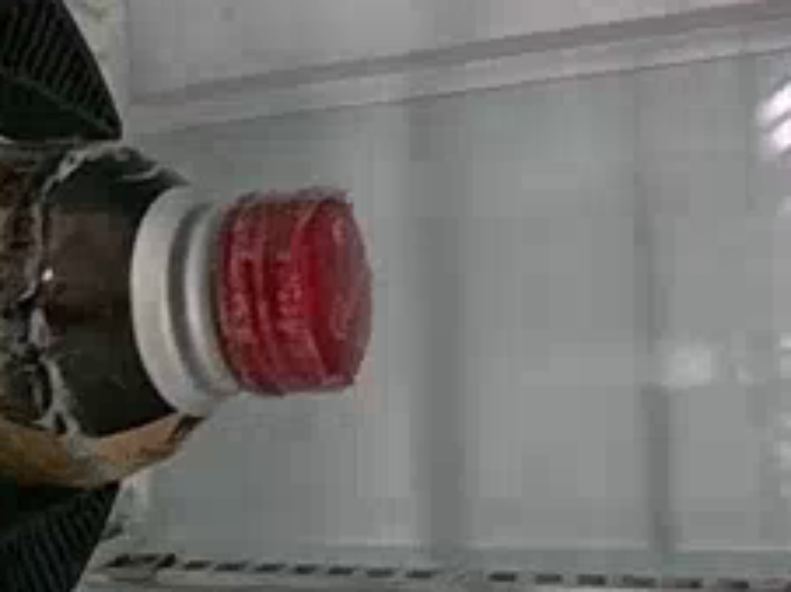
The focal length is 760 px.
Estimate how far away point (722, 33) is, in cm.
26.5
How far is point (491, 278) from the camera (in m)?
0.29
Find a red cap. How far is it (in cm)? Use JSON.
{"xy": [292, 281], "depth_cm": 12.6}
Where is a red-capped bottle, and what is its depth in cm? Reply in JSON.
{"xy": [19, 306], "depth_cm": 13.4}
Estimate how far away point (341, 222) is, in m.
0.14
